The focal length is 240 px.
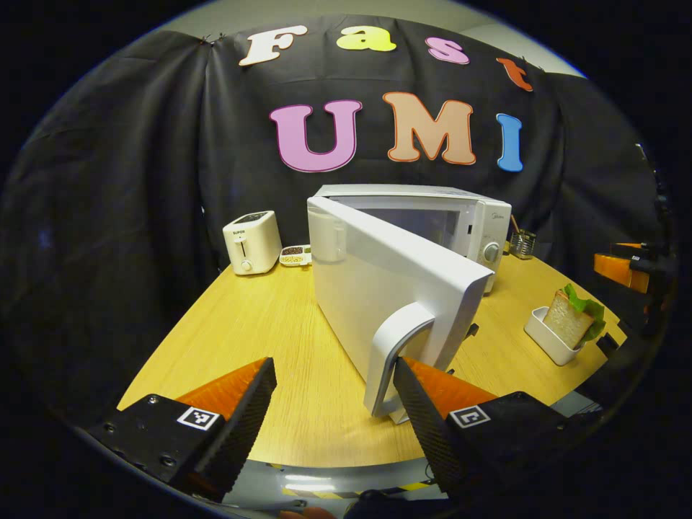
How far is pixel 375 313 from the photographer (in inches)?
8.32

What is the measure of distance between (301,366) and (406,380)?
23.9 cm

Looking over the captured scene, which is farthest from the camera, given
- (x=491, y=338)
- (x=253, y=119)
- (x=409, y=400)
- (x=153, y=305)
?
(x=253, y=119)

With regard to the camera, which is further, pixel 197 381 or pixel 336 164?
pixel 336 164

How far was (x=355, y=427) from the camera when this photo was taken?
20.9 cm

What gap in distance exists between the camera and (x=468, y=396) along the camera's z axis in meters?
0.084

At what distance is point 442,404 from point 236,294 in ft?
1.718

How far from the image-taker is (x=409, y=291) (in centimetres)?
15.6

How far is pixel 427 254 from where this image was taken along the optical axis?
0.144m

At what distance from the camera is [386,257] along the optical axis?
0.179 metres

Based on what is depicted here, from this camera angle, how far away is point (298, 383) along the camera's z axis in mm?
278

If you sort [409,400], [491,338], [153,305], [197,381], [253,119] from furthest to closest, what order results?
[253,119], [153,305], [491,338], [197,381], [409,400]

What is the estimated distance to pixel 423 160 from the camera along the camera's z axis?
2.217 feet

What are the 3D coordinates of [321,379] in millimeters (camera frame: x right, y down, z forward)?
(-33, 194, 286)

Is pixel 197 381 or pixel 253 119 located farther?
pixel 253 119

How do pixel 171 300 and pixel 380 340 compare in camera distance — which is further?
pixel 171 300

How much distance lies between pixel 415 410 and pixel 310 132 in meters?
0.803

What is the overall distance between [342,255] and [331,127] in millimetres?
608

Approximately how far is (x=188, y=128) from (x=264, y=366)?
875 millimetres

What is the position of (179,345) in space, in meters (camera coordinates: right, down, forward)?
(-0.303, 0.179, 0.312)

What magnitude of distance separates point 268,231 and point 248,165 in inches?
12.22

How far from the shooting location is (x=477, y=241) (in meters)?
0.412

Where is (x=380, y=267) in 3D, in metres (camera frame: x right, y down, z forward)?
(0.029, 0.007, 0.192)
